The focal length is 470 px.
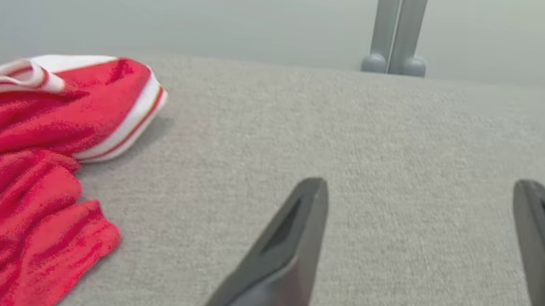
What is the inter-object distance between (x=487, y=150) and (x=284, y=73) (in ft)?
0.624

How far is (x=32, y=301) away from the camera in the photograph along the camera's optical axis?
0.235 metres

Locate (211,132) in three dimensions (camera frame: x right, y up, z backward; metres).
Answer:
(-0.039, 0.013, -0.340)

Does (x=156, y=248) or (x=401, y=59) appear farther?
(x=401, y=59)

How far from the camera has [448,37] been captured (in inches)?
27.68

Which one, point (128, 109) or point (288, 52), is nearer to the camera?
point (128, 109)

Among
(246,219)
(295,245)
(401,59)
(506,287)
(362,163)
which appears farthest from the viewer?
(401,59)

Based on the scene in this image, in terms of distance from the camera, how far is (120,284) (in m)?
0.247

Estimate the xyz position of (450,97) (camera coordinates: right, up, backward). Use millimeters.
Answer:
(161, 52, -406)

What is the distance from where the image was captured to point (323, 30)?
71.6 cm

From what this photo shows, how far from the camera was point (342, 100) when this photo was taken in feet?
1.275

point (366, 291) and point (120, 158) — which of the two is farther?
point (120, 158)

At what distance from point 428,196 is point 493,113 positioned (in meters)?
0.146

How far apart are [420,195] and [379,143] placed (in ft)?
0.190

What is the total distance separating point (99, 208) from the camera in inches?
10.56

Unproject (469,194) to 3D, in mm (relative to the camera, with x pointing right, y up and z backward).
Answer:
(130, -28, -292)

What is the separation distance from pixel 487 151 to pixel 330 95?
0.454ft

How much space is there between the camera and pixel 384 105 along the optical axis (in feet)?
1.260

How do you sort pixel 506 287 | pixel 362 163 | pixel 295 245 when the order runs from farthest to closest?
pixel 362 163
pixel 506 287
pixel 295 245

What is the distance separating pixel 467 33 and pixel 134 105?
22.33 inches

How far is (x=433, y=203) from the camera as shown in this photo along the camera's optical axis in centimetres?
28.5

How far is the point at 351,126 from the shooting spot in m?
0.352

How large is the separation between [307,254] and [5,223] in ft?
0.641
